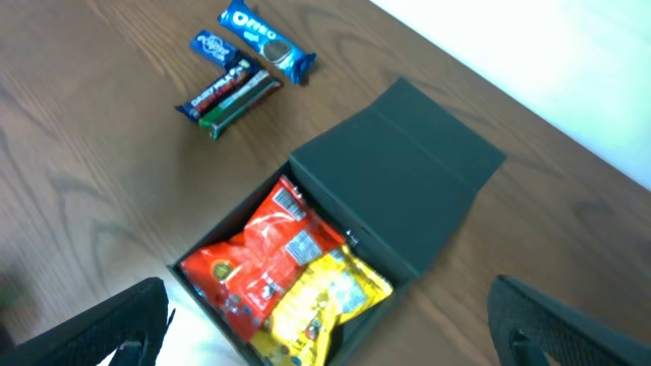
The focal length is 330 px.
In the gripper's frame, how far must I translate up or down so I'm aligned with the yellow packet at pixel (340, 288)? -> 0.196 meters down
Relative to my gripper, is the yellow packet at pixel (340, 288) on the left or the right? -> Right
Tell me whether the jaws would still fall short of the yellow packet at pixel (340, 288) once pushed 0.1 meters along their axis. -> Yes
